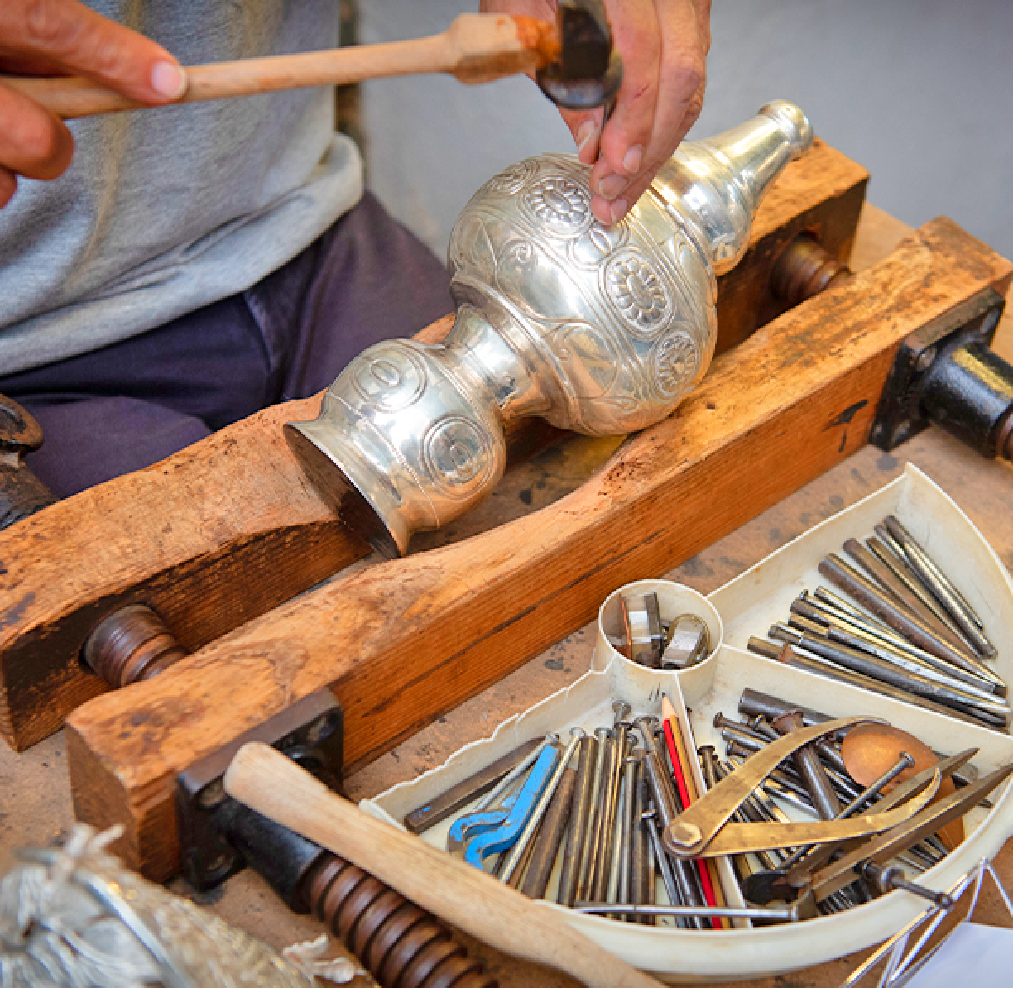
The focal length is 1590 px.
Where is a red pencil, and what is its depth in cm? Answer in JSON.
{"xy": [686, 800], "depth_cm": 75.8}
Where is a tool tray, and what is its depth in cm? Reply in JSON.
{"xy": [788, 684], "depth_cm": 80.9}
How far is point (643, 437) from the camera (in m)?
0.859
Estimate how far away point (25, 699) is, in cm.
76.8
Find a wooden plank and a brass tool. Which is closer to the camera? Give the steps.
Wooden plank: pixel (532, 558), depth ≈ 79.5 cm
Brass tool: pixel (755, 836), depth ≈ 71.6 cm
Depths: 71.6 < 79.5
Answer: brass tool
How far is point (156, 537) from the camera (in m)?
0.792
